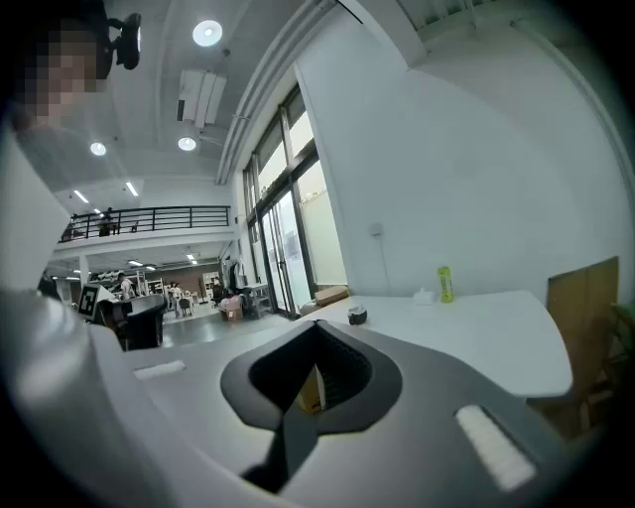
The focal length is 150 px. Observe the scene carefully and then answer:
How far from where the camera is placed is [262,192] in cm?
320.7

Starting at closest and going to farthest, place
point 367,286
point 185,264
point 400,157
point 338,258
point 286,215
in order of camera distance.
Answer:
point 400,157 < point 367,286 < point 338,258 < point 286,215 < point 185,264

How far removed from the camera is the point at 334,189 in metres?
1.398

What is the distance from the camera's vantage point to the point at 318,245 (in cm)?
220.3

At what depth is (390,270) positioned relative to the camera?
1093mm

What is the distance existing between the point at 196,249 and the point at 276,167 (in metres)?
4.199

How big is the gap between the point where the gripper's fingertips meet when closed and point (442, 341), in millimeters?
566

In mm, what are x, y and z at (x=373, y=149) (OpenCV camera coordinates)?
(452, -835, 1048)

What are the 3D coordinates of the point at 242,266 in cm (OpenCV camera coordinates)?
(-217.1, 42.3, 405.1)

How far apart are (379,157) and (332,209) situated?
63.0cm

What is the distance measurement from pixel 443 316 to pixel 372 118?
1.495 m

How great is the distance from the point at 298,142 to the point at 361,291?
2654 mm

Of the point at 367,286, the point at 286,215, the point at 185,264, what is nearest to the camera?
the point at 367,286

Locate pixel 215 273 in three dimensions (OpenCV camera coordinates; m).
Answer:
(-4.021, 0.852, 5.229)

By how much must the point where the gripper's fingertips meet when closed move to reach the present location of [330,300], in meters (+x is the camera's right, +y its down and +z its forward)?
(0.118, 0.369, 1.165)

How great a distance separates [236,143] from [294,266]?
13.298ft

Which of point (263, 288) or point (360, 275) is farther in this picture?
point (263, 288)

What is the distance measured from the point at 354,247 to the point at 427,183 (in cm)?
76.2

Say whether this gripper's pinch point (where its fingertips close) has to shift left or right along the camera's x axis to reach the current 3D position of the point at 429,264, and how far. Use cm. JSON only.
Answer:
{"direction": "right", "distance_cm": 75.4}

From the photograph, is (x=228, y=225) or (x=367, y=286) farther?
(x=228, y=225)

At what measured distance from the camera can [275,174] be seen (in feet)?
10.193

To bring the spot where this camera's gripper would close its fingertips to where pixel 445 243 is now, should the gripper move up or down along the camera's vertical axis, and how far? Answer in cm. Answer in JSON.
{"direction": "up", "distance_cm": 10.5}

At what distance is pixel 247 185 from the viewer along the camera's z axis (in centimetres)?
436.2

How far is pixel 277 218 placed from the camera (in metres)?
3.010

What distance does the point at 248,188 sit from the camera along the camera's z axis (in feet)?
14.028

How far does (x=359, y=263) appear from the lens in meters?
1.297

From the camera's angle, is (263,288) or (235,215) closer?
(263,288)
